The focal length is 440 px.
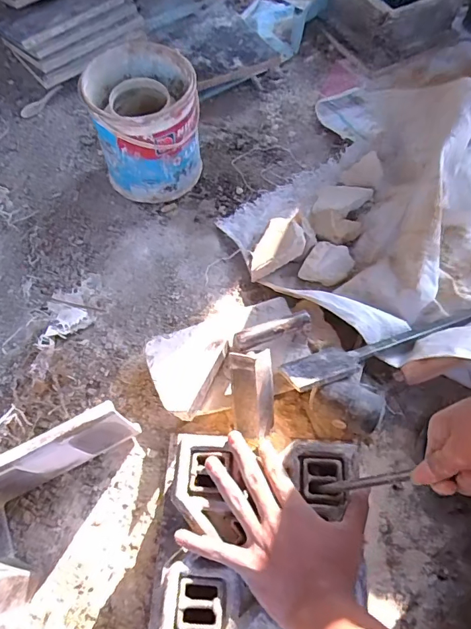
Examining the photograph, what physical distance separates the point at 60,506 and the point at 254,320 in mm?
365

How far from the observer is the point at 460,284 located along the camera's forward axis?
73.4 centimetres

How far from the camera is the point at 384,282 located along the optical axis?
674 millimetres

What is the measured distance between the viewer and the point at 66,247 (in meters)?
0.772

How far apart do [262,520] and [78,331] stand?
1.383 feet

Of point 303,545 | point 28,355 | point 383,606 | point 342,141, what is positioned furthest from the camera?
point 342,141

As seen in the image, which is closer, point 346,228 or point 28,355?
point 28,355

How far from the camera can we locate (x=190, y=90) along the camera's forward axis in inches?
27.16

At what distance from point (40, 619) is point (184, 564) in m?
0.232

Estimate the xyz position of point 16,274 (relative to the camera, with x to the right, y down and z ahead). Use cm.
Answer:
(-37.2, -6.8, 74.7)

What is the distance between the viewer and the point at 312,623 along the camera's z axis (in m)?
0.349

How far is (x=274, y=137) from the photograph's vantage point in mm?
904

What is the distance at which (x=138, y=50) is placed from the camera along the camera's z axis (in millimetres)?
721

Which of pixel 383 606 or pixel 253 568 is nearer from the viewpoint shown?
pixel 253 568

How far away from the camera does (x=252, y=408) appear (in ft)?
1.899

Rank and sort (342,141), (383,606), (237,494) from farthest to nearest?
(342,141) > (383,606) > (237,494)

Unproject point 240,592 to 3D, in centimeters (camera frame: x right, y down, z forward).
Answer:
(0.5, 26.4, 42.0)

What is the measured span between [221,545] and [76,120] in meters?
0.847

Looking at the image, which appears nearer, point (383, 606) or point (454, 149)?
point (383, 606)

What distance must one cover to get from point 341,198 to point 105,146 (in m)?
0.409

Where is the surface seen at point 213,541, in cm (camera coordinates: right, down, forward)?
(-2.2, 22.2, 43.2)

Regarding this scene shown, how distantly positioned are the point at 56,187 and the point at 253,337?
517 millimetres

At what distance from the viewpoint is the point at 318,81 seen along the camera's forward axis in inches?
37.93
